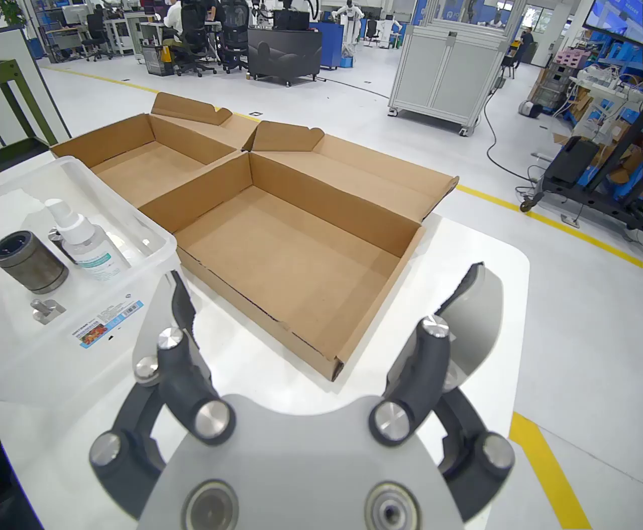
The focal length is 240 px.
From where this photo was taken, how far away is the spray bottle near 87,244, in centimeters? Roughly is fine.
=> 24 cm
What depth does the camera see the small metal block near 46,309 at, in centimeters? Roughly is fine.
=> 24 cm
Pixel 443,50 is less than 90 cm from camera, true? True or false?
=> false
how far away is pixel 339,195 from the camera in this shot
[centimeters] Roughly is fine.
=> 37 cm
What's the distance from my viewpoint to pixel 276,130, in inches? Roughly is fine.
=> 18 in
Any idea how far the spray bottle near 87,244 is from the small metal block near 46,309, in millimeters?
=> 88 mm
